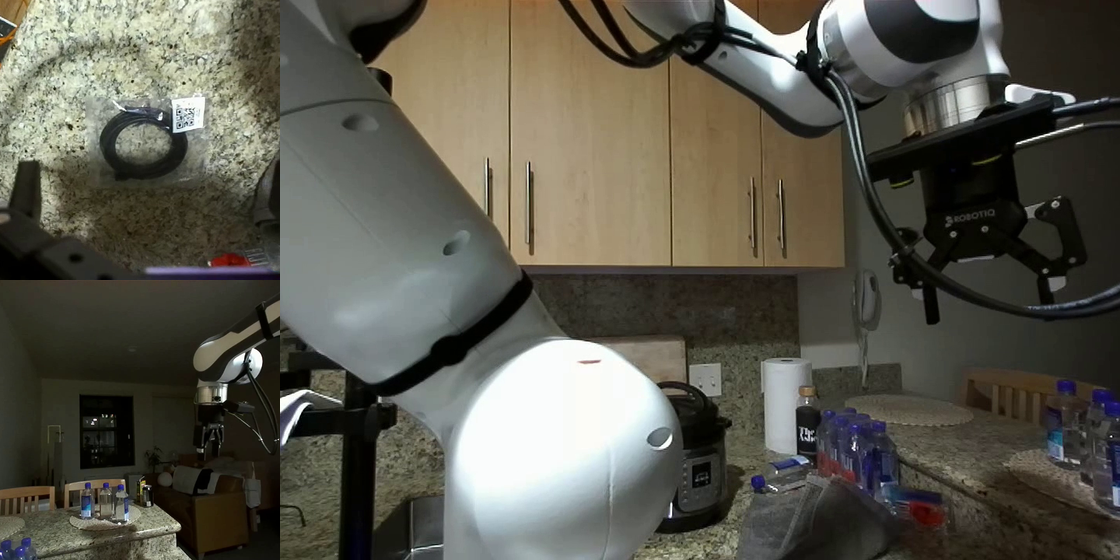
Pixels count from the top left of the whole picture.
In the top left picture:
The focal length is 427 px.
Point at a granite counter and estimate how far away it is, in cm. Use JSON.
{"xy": [135, 1], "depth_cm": 57.1}
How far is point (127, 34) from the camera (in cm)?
59.4
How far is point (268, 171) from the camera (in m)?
0.687
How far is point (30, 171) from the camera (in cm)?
14.6
